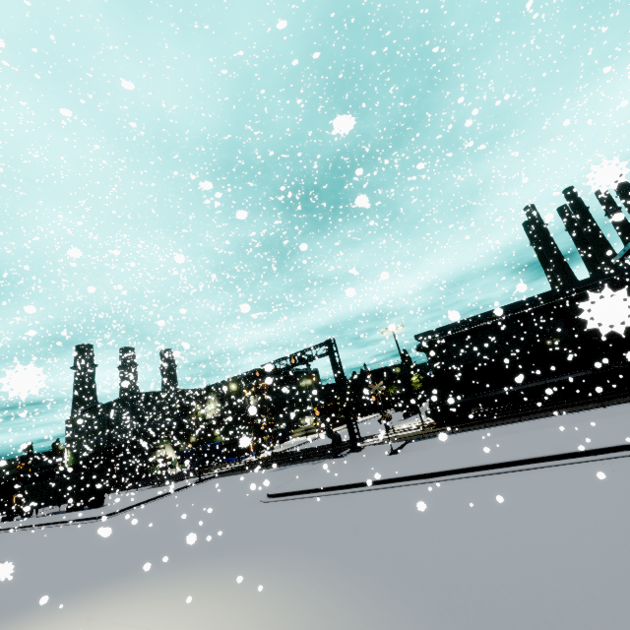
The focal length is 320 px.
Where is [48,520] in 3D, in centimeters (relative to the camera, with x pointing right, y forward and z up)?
(-2475, 2928, -1908)

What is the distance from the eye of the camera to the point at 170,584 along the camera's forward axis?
8.93 meters

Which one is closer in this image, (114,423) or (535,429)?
(535,429)

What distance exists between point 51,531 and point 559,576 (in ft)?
109

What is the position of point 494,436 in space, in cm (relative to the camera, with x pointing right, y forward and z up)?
(1026, 1798, -694)

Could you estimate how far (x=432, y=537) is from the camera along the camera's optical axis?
7750 millimetres

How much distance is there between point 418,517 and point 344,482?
590 cm

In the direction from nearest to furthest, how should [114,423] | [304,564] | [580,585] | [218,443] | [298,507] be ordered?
1. [580,585]
2. [304,564]
3. [298,507]
4. [218,443]
5. [114,423]

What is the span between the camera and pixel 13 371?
1600 millimetres

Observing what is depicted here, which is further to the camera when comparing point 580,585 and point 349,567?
point 349,567

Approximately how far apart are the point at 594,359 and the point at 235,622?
26.6 metres

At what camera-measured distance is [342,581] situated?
6812 mm

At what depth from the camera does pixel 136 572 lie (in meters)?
10.6

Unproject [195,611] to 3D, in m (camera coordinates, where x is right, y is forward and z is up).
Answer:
(-2.69, 7.08, -6.67)

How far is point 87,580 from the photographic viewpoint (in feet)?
36.2

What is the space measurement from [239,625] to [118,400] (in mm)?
64583

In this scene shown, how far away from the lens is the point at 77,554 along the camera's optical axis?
49.1ft

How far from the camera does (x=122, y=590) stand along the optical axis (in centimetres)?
938

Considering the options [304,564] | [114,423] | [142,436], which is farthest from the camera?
[114,423]

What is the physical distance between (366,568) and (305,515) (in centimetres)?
567

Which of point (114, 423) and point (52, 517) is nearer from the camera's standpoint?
point (52, 517)

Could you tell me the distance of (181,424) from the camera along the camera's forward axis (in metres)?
63.6

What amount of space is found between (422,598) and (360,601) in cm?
117
